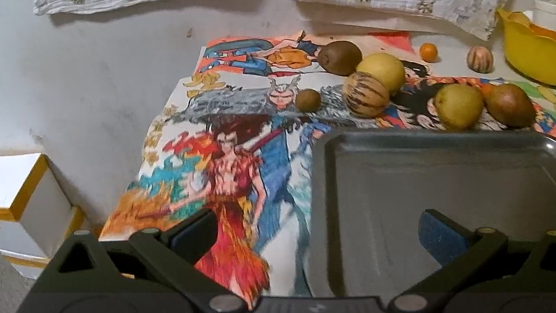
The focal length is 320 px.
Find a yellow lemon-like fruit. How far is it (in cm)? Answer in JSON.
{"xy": [384, 67], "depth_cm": 38.5}
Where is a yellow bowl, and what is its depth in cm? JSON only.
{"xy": [549, 61], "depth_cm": 42.9}
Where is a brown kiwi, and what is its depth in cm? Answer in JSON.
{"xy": [340, 58], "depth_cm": 42.9}
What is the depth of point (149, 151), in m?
0.28
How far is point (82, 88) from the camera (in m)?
0.56
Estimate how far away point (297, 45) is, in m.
0.54
